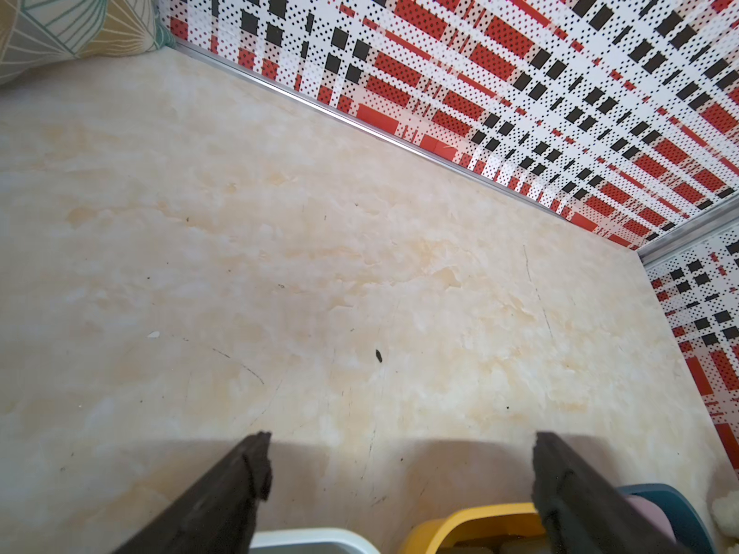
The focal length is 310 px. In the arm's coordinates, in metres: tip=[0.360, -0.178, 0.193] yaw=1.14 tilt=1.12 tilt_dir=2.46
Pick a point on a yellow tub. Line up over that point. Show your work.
Yellow tub: at (445, 527)
Where the gripper would land: (288, 476)
Error right in the picture ≈ 0.092 m
Error up in the picture ≈ -0.027 m
Picture right, in the arm's axes = (cos(yaw), sin(yaw)) = (cos(1.14), sin(1.14)) = (0.418, 0.909)
Picture up, in the arm's axes = (-sin(yaw), cos(yaw)) = (-0.909, 0.418)
Move = error right × picture right + error up × picture up = 0.092 × (0.418, 0.909) + (-0.027) × (-0.909, 0.418) = (0.063, 0.072) m
Target = tip + move = (0.360, -0.178) + (0.063, 0.072) = (0.423, -0.106) m
Distance to move = √(0.063² + 0.072²) = 0.096 m
Already lined up (within 0.02 m)? 0.096 ≥ 0.02, so no
